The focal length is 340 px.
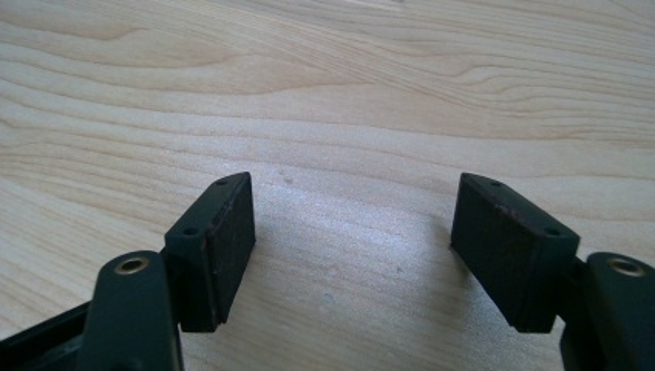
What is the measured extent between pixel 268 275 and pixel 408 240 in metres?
0.044

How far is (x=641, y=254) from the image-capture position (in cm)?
10.3

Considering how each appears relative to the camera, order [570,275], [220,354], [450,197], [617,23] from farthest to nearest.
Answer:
1. [617,23]
2. [450,197]
3. [220,354]
4. [570,275]

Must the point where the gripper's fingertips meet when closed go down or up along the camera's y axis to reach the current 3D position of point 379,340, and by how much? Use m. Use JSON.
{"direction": "down", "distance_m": 0.036}

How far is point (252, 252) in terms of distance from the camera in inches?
4.06

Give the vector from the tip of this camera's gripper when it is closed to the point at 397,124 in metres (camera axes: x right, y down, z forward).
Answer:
(0.018, -0.029, 0.014)

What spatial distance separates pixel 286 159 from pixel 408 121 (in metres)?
0.049

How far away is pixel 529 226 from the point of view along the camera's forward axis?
64mm

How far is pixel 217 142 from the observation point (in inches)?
4.82

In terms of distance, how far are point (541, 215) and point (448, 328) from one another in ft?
0.140

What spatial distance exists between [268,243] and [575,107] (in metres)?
0.129

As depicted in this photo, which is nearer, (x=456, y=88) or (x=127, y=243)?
(x=127, y=243)

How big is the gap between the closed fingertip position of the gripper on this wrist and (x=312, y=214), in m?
0.014

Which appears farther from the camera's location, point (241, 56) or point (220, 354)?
point (241, 56)

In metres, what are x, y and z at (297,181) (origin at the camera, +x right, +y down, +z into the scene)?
(-0.010, -0.001, 0.114)

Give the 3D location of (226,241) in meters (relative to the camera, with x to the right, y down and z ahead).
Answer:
(-0.020, 0.011, 0.067)

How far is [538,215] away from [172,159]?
111 millimetres

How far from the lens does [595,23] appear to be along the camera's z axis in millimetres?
157

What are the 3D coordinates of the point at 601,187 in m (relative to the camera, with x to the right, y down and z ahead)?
(0.094, 0.001, 0.114)

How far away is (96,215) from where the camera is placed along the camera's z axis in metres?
0.109

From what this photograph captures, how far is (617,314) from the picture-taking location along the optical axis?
0.048m

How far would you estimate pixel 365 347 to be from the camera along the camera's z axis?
0.294 feet

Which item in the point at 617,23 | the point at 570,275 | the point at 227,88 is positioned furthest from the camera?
the point at 617,23

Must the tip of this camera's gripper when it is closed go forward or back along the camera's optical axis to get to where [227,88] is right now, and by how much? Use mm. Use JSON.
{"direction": "forward", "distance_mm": 23}

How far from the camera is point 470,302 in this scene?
95mm

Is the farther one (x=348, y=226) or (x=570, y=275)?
(x=348, y=226)
